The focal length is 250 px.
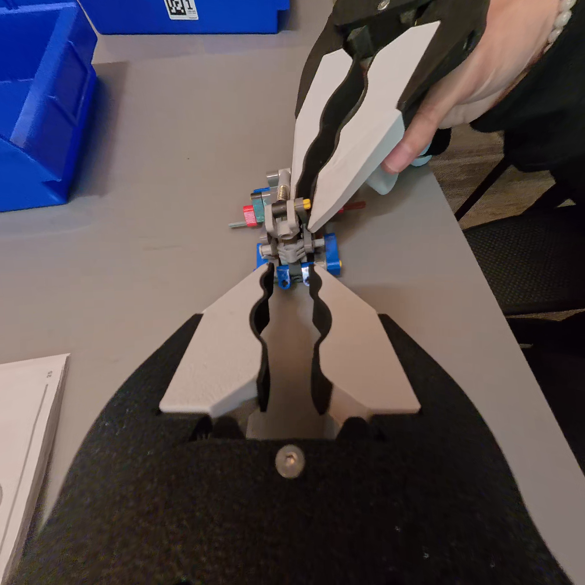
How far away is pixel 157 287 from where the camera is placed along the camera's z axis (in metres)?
0.174

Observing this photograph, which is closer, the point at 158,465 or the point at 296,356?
the point at 158,465

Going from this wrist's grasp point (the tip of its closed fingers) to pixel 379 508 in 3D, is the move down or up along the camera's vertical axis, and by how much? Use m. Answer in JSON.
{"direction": "down", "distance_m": 0.053}

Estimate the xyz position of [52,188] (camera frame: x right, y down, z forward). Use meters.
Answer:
(-0.185, -0.080, 0.189)

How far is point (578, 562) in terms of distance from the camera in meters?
0.116

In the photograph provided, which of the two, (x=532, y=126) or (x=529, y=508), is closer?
(x=529, y=508)

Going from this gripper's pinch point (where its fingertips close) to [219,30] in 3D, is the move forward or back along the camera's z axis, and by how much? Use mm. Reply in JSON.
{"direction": "forward", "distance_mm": 207}

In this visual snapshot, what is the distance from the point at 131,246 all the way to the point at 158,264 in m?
0.029

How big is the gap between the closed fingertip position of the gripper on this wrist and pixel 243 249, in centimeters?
5.3

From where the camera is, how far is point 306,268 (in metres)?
0.148

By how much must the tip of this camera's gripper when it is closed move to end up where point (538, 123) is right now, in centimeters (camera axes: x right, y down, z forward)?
(17.5, -10.6, 2.2)

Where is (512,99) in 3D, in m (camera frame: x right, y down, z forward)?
(0.141, -0.123, 0.157)

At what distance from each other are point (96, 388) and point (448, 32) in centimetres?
25.3

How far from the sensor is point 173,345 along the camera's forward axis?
0.268 feet

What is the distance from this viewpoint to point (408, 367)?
7.5 cm

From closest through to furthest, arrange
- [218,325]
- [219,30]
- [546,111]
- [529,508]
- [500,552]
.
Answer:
[500,552] < [218,325] < [529,508] < [546,111] < [219,30]

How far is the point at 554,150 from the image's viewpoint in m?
0.182

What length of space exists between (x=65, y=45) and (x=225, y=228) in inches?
8.12

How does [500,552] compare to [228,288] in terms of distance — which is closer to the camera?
[500,552]

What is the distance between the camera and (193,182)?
212mm

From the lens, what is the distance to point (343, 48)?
138mm

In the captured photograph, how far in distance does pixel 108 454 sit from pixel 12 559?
0.136 meters

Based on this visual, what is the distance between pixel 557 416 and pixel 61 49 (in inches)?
18.11

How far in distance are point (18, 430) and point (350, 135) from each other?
0.237 metres

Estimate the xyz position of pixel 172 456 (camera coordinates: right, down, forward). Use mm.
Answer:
(-25, 34, 51)

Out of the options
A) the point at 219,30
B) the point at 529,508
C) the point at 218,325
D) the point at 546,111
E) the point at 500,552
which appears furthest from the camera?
the point at 219,30

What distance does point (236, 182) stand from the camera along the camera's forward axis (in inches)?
8.35
